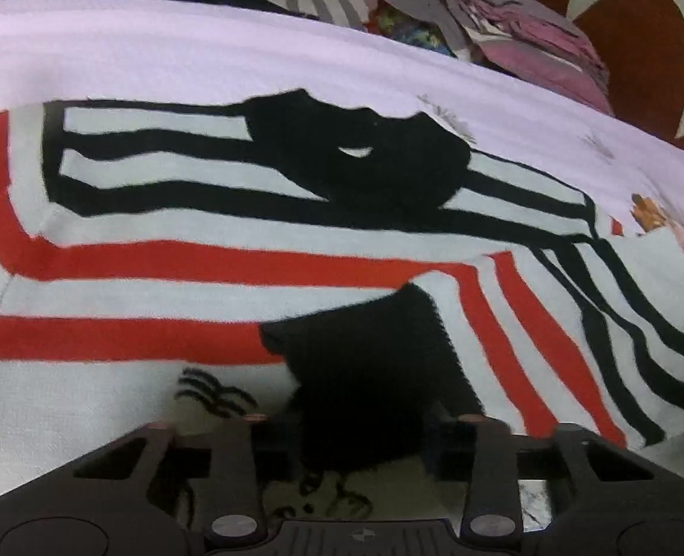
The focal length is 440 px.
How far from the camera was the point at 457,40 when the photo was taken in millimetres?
894

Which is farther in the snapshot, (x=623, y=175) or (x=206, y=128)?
(x=623, y=175)

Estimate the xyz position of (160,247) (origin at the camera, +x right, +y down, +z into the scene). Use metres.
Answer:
(-0.079, -0.014, 0.180)

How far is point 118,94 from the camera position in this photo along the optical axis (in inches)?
9.45

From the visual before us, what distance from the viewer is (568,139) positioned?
0.408m

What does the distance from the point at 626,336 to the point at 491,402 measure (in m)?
0.121

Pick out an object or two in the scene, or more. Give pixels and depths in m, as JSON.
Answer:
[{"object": "bed", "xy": [188, 46], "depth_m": 0.294}, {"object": "collar", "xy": [359, 157], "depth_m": 0.259}, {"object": "black cuff", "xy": [364, 375], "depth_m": 0.172}]

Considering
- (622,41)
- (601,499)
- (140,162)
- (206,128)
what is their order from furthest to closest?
(622,41) > (206,128) > (140,162) > (601,499)

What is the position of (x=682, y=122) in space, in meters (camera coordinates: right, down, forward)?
(0.954, -0.457, 0.909)

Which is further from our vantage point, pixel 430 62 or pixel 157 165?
pixel 430 62

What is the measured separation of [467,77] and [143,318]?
39.0 centimetres

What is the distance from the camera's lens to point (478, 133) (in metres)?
0.341

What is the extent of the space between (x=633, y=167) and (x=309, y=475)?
0.512 metres

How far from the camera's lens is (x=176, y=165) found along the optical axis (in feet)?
0.690

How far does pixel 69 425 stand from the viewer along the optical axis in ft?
0.411

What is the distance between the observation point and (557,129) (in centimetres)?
41.3

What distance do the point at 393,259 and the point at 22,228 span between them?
18.1cm

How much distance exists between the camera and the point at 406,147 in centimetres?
27.9
